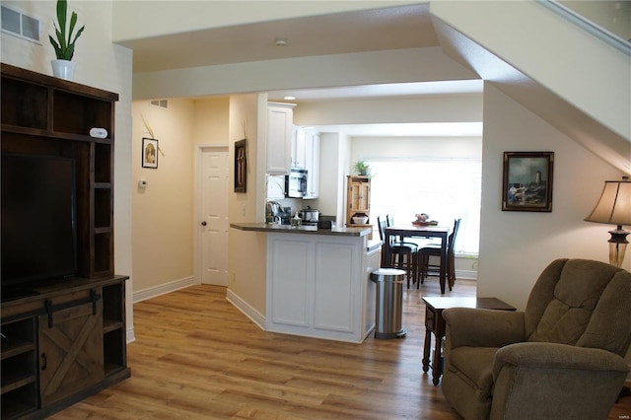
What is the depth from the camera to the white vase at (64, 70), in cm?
315.2
